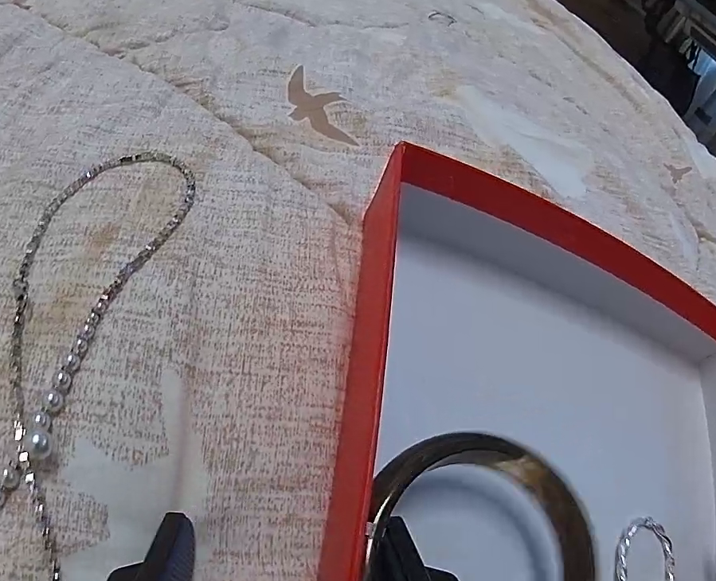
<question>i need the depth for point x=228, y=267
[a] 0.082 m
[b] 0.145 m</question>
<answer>[b] 0.145 m</answer>
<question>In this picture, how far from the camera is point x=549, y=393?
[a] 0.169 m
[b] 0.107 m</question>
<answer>[a] 0.169 m</answer>
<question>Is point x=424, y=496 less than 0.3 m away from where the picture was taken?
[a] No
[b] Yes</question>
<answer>[b] Yes</answer>
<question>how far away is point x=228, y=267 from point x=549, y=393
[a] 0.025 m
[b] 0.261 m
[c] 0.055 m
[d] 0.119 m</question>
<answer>[d] 0.119 m</answer>
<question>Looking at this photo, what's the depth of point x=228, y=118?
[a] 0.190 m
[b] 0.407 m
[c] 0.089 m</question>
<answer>[a] 0.190 m</answer>
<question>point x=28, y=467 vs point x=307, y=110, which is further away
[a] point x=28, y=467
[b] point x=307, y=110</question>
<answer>[b] point x=307, y=110</answer>
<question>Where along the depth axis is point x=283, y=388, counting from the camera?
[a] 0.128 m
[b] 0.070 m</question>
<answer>[a] 0.128 m</answer>
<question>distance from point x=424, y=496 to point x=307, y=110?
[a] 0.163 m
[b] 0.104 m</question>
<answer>[a] 0.163 m</answer>
